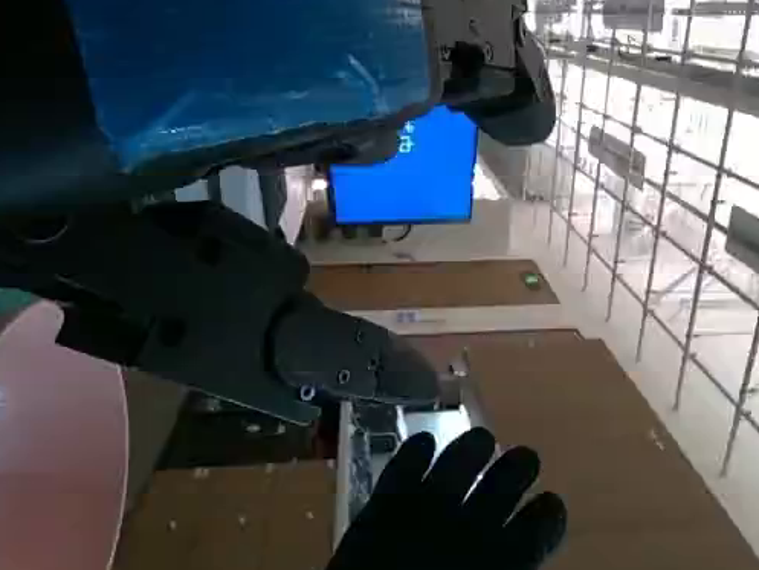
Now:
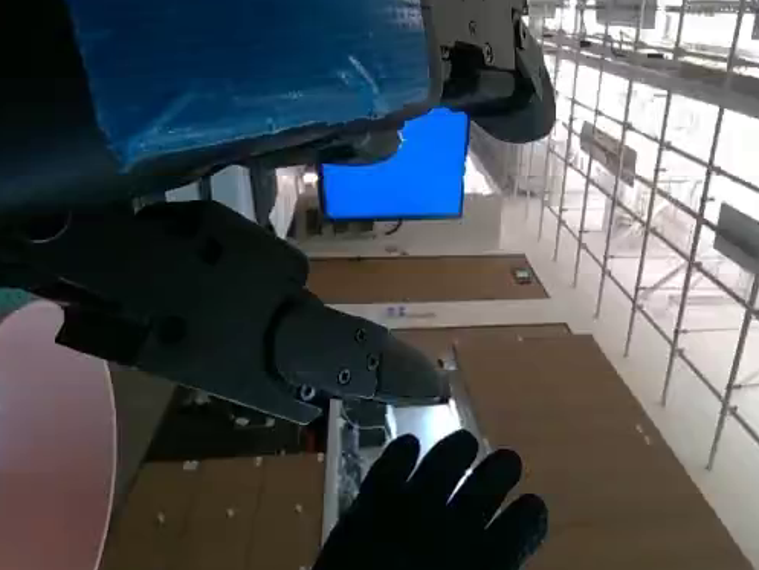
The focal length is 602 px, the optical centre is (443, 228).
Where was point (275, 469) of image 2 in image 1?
[286, 477]
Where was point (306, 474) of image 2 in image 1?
[317, 481]
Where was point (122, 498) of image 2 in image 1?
[135, 506]
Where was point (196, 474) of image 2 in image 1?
[207, 482]
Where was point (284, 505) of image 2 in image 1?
[296, 512]
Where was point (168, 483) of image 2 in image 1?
[180, 490]
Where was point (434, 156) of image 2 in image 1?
[442, 161]
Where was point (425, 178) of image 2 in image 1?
[433, 182]
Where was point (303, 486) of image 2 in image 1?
[314, 493]
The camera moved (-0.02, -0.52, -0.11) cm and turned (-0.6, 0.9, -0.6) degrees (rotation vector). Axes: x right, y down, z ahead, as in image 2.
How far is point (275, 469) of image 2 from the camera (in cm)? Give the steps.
In image 1: (286, 477)
Lens distortion: small
Without the rotation = (286, 477) rotated by (0.6, -0.9, 0.6) degrees = (274, 469)
Parallax in x = 274 - 275 = -1 px, too small to triangulate
Estimated depth ≈ 258.3 cm
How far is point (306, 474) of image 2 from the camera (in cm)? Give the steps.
In image 1: (317, 481)
Lens distortion: small
Without the rotation = (317, 481) rotated by (0.6, -0.9, 0.6) degrees = (305, 473)
Parallax in x = 305 - 306 = -1 px, too small to triangulate
Estimated depth ≈ 256.3 cm
